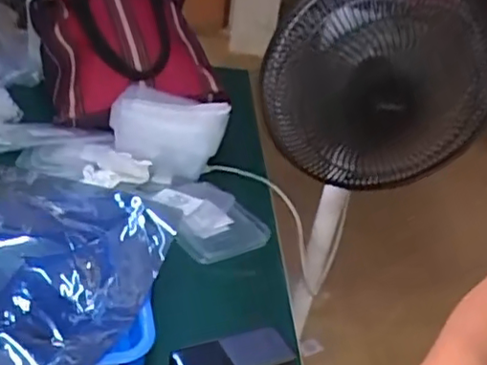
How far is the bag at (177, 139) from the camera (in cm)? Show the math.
Opposite edges: (109, 118), (221, 142)
Real span ≈ 16.5 cm
Apparent span = √((221 - 109)² + (142 - 118)²) = 115 px
Focal length ≈ 640 px
Distance = focal length × real span / apparent span = 640 × 16.5 / 115 = 91.8 cm
